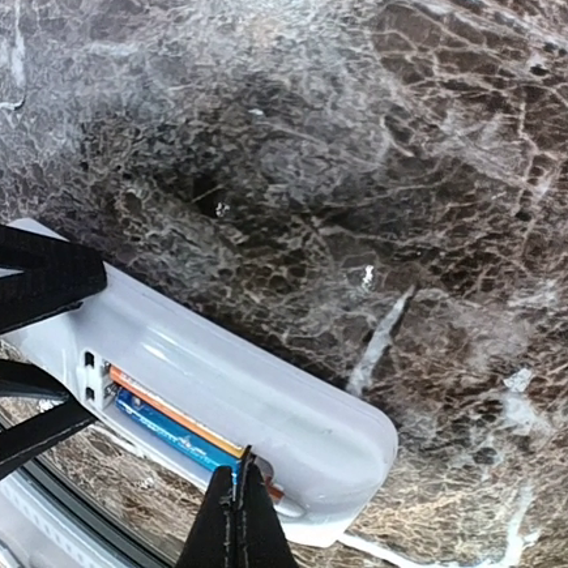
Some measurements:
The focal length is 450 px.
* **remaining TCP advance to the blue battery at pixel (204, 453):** 1 centimetre.
